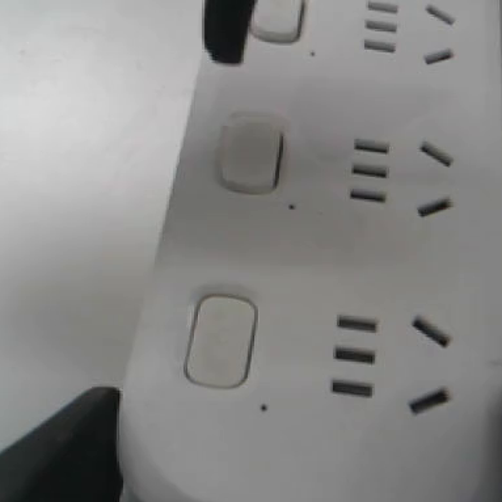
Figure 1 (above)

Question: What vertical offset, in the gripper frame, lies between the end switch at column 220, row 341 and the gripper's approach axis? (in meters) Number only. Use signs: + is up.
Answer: +0.021

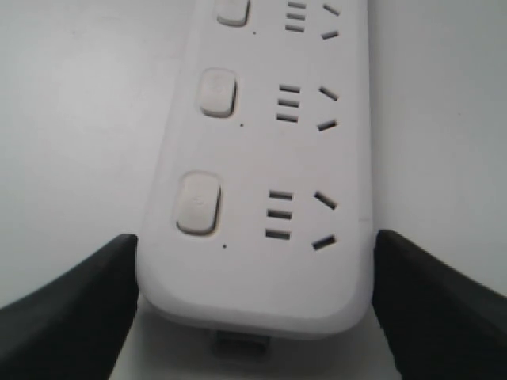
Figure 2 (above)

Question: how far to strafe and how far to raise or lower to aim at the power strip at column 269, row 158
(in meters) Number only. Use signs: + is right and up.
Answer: +0.004, +0.032

